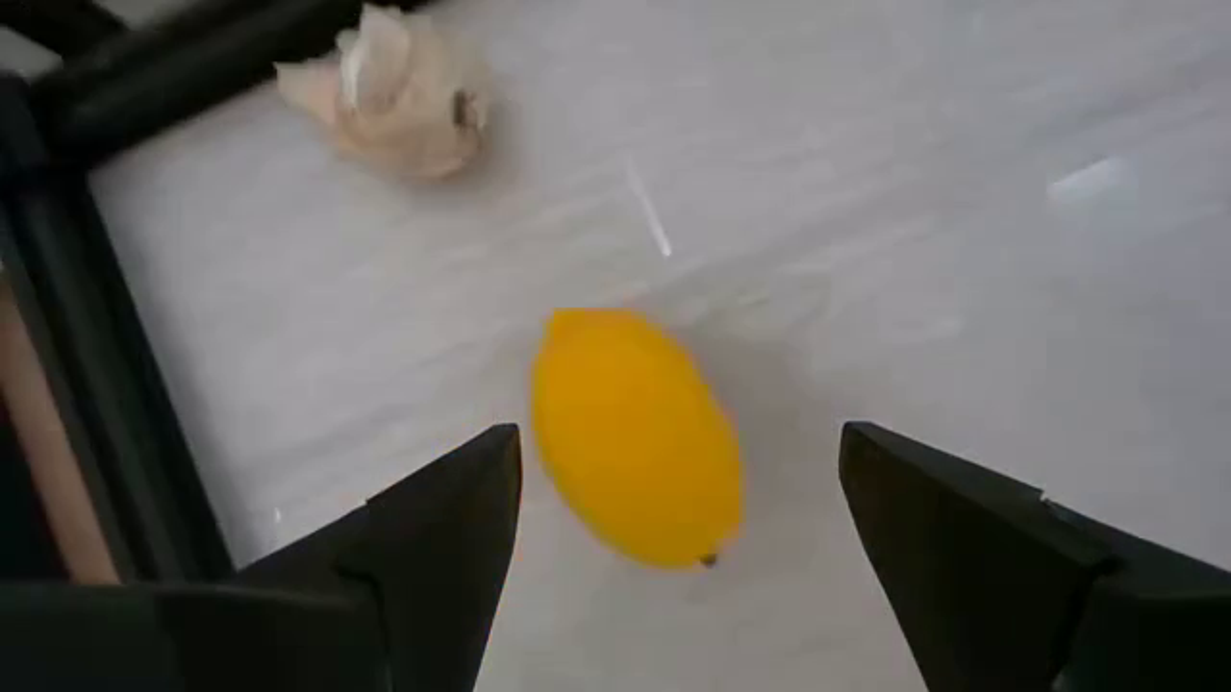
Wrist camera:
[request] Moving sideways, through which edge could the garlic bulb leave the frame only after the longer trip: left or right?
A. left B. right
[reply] B.
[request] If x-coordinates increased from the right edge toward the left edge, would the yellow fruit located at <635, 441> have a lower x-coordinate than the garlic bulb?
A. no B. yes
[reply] B.
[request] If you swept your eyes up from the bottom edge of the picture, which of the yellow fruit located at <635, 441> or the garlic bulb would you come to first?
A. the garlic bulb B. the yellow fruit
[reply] B.
